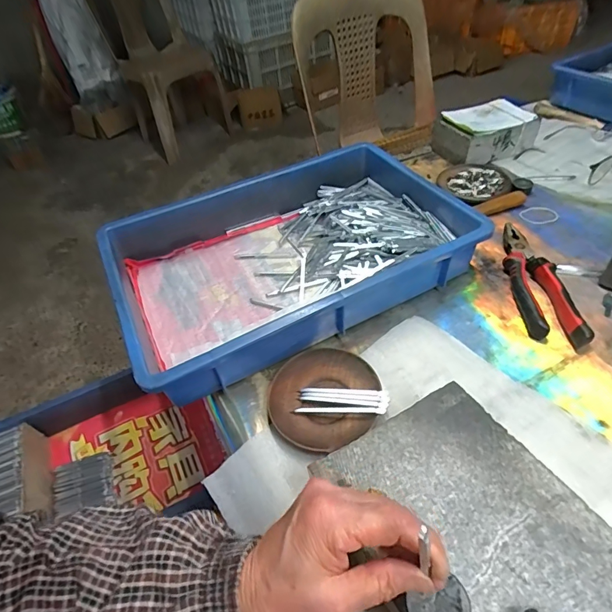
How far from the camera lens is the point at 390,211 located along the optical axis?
59.6cm

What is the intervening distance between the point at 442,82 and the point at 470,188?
1864 mm

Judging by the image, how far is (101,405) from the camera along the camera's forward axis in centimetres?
75.8

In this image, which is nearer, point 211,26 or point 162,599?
point 162,599

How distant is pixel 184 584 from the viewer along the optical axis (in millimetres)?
234

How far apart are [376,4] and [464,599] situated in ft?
3.717

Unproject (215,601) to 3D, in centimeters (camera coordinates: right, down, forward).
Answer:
(-5.0, 16.4, 23.0)

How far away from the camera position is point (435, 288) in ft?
1.745

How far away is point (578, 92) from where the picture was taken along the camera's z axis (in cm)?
81.6

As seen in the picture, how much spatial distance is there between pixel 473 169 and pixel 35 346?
51.15 inches

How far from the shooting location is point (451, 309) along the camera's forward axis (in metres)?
0.509

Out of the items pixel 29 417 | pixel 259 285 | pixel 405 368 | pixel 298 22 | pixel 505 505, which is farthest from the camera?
pixel 298 22

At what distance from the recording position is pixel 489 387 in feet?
1.402

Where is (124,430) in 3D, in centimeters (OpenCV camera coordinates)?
(-32.9, 22.5, 75.0)

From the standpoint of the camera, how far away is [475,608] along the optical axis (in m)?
0.262

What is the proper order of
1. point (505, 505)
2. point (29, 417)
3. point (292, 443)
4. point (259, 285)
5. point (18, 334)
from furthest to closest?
point (18, 334), point (29, 417), point (259, 285), point (292, 443), point (505, 505)

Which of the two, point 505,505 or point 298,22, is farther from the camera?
point 298,22

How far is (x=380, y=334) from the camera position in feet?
1.609

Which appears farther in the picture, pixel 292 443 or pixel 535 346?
pixel 535 346

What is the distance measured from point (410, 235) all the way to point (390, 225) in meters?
0.029

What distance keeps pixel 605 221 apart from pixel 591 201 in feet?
0.136

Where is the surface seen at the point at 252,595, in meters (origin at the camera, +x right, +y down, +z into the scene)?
(-0.029, 0.158, 0.225)

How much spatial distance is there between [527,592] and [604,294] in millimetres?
381
